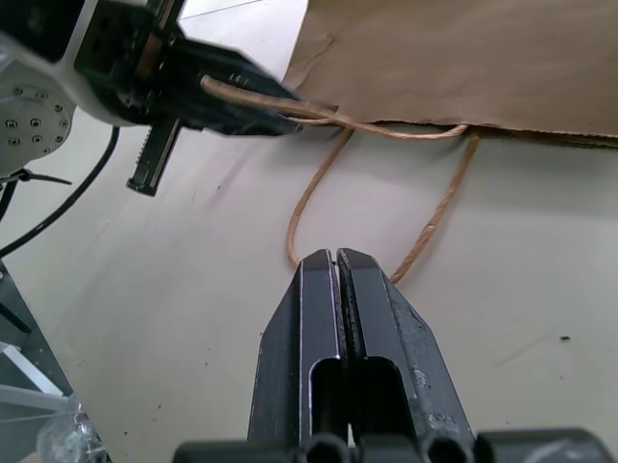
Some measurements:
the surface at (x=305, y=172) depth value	21.2 cm
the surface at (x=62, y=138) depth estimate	22.3 cm
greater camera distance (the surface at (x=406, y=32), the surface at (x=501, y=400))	the surface at (x=406, y=32)
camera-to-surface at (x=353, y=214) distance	17.8 cm
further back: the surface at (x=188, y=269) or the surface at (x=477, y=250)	the surface at (x=188, y=269)
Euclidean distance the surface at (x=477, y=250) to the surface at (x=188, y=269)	15.5 cm
